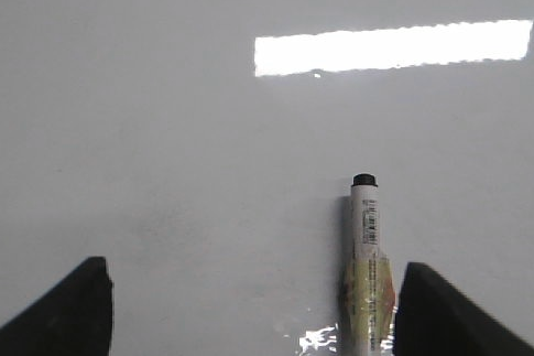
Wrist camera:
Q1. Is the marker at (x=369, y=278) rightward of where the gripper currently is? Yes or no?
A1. yes

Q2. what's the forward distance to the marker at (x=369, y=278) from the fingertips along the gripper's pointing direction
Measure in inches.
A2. ~6.3 inches

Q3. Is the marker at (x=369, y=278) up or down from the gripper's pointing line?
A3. down

